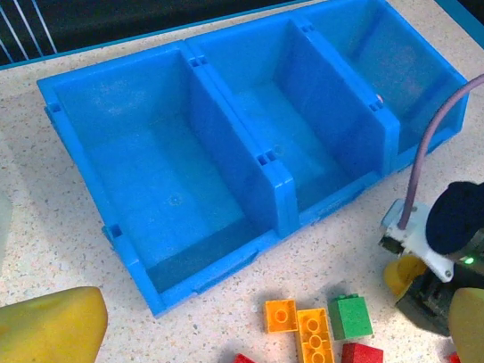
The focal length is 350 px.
> Is the target, the orange-yellow plastic brick @ <313, 335>, left or right of where the fingers are?
right
> For this image, determine the depth of the orange-yellow plastic brick @ <313, 335>. [inches] Digits only.
13.9
> How far laterally do the gripper fingers have to travel to be aligned with the shallow blue plastic tray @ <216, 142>, in inches? Digits only. Count right as positive.
-2.8
> How far forward along the approach axis does the small red plastic brick @ <363, 360> sit relative to the gripper's fingertips, in inches? Digits only.
6.2
> Along the gripper's pointing direction, would the shallow blue plastic tray lie beyond a 30 inches advance? Yes or no?
no
